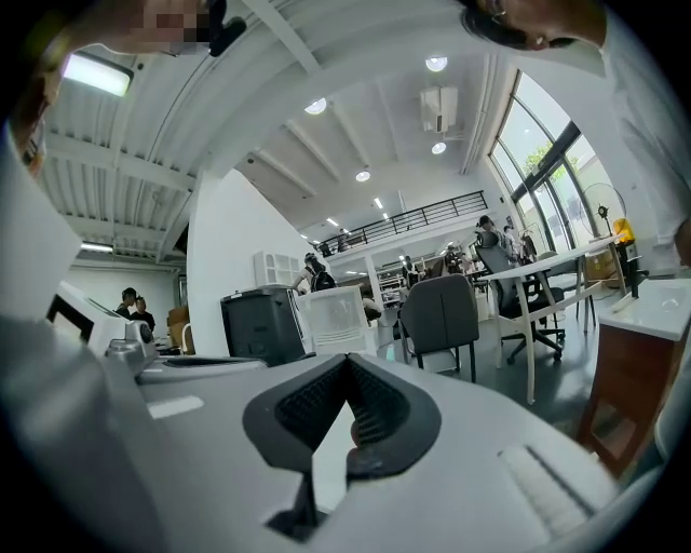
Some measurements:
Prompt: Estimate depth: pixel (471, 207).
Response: 4.28m.

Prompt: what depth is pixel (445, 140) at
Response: 3.55m.

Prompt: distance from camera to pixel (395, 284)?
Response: 6.44m.

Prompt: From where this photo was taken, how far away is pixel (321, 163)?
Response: 5.09m.

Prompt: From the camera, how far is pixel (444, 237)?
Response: 4.91m.

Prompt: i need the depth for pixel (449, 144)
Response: 3.89m.

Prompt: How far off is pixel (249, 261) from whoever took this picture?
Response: 2.45m.

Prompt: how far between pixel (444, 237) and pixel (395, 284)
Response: 2.60m.

